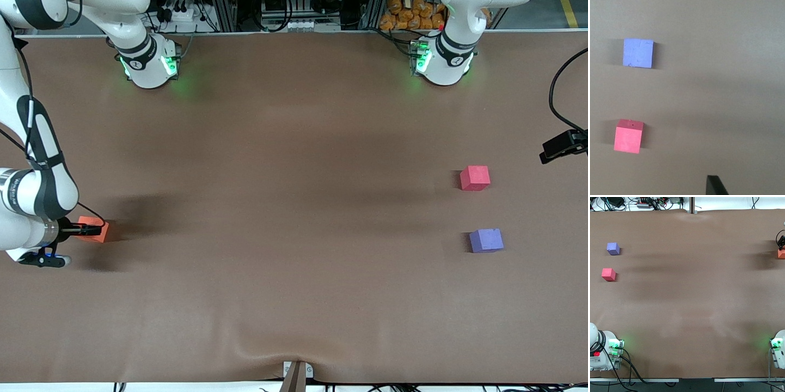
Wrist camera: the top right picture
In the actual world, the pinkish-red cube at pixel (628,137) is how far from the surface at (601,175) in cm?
16.8
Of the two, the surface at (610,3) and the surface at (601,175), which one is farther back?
surface at (601,175)
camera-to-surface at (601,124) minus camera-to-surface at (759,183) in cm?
-9.5
